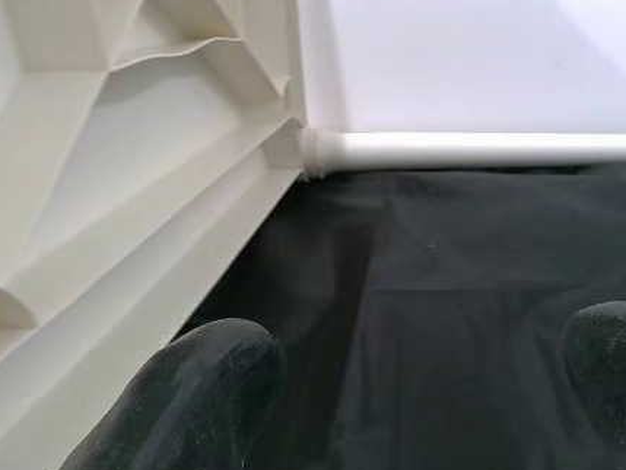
From the lens, point (342, 419) is about 240 mm away.
The range from the camera to point (498, 460) is 207 mm.
Measured from the camera, point (212, 375) is 78 mm away.
Measured from the camera, point (358, 133) is 574 mm away.
Point (393, 463) and point (212, 375) sit about 156 mm from each other.
The distance from point (358, 133) to point (420, 327) is 307 mm.
